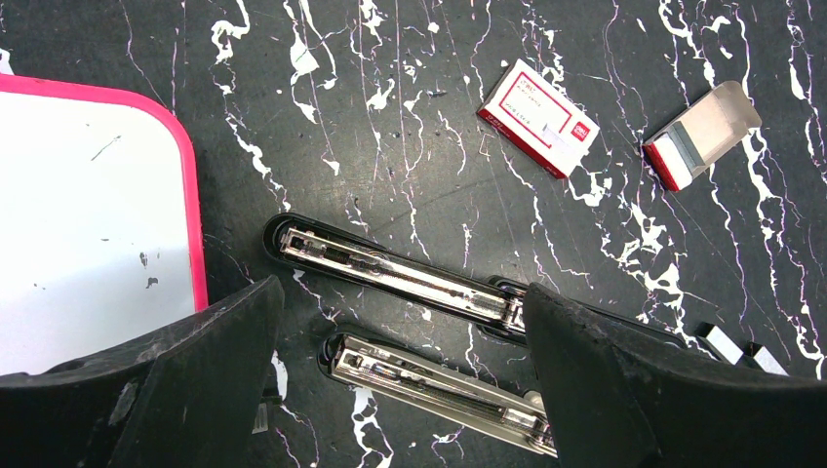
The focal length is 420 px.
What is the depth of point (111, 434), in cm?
6.5
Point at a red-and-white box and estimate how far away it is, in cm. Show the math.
Pixel: (527, 109)
Opposite edges: (497, 85), (584, 155)
Size in pixels = √((584 − 497)² + (155 − 85)²) = 112 px
Physical size ≈ 6.9 cm
Distance = focal length × physical size ÷ size in pixels = 420 × 6.9 ÷ 112 = 25.9 cm
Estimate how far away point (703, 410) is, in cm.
5.8
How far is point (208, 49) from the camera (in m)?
0.229
